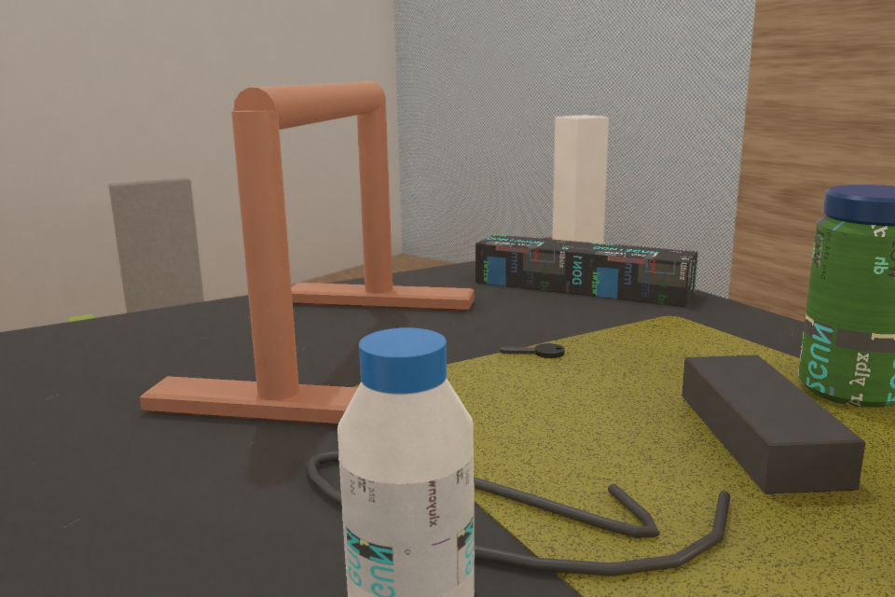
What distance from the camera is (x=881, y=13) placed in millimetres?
799

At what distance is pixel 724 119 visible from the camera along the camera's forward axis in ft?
11.282

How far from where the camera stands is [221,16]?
3.607 m

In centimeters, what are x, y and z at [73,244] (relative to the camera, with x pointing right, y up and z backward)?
(-158.7, 22.7, -324.0)

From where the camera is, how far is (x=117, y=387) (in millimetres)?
490

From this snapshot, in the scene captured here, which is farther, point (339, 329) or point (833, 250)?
point (339, 329)

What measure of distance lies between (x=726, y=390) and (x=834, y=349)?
0.083m

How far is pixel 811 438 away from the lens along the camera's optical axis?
349 millimetres

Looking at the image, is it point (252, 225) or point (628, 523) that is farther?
point (252, 225)

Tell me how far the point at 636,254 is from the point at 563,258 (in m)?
0.062

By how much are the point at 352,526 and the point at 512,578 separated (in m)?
0.073

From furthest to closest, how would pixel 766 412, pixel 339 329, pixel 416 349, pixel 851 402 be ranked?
pixel 339 329, pixel 851 402, pixel 766 412, pixel 416 349

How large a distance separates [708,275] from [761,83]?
9.362 ft

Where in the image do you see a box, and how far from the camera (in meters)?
[588, 269], 0.664 meters

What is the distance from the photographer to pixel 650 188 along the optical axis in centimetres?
373.7

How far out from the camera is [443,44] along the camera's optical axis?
431.5 centimetres

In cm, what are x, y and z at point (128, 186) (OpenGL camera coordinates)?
(-110.6, 38.9, -264.6)

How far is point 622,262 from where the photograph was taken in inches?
25.55

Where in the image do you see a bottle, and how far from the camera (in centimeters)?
[406, 472], 25.1 centimeters
